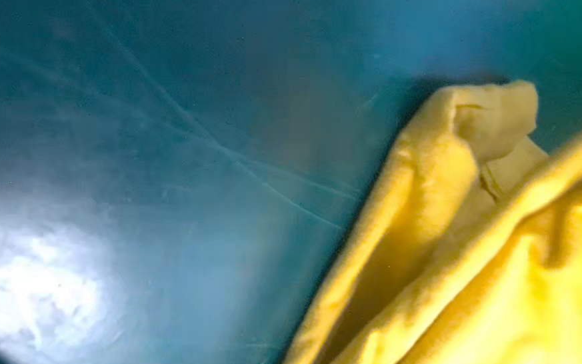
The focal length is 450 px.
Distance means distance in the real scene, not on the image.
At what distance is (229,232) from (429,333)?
0.075 m

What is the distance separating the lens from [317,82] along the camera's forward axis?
0.099 meters

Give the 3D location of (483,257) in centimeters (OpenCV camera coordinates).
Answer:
(5.3, 1.9, 14.1)

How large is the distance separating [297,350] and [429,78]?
8.2 cm

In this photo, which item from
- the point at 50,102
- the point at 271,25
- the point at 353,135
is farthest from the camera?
the point at 353,135

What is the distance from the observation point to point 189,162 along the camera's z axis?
0.283 ft

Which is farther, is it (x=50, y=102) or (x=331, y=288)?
(x=331, y=288)

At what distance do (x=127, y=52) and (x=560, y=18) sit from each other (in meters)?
0.155

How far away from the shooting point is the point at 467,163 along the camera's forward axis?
13.3 centimetres

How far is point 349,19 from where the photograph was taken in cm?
9.6

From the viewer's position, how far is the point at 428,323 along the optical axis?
13.8cm

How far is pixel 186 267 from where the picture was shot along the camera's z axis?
0.329ft

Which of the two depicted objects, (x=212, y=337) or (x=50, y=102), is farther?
(x=212, y=337)

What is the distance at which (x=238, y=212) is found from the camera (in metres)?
0.103

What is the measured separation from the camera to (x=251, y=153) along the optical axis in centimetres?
9.7

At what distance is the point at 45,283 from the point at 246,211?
1.75 inches

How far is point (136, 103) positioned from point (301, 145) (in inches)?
1.74

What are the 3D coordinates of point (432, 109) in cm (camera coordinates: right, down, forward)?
(3.7, -1.9, 12.7)

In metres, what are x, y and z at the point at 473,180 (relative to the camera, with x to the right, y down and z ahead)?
(0.050, -0.002, 0.139)

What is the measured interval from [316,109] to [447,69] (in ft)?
0.163

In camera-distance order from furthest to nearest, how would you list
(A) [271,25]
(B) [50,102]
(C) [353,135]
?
1. (C) [353,135]
2. (A) [271,25]
3. (B) [50,102]

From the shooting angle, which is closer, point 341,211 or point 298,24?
point 298,24

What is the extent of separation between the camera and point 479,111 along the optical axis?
5.29 inches
